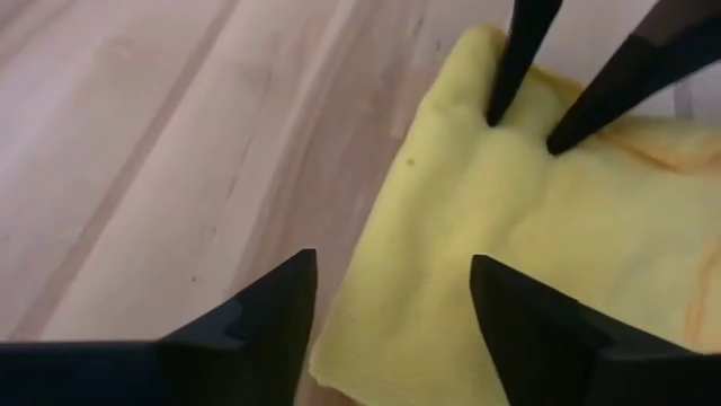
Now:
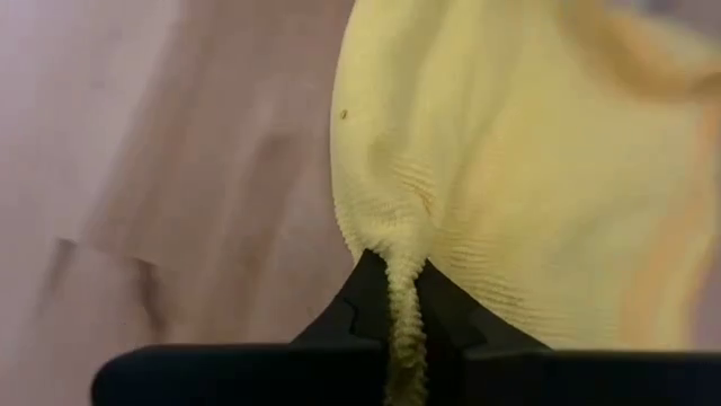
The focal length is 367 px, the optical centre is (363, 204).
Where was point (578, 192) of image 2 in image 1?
hidden
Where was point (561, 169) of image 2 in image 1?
hidden
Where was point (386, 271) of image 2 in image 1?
on the gripper
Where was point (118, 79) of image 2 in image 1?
[210, 272]
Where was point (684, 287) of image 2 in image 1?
out of view
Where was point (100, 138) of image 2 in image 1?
hidden
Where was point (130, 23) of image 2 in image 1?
[222, 221]
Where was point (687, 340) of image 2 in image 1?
out of view
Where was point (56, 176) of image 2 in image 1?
hidden
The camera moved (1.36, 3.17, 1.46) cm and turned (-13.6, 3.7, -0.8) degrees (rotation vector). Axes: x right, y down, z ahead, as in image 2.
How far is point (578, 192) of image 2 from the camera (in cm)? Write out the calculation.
Same point in image 1: hidden, so can't triangulate
Depth ≈ 12.7 cm
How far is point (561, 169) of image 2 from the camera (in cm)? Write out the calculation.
Same point in image 1: hidden, so can't triangulate
Depth ≈ 12.8 cm
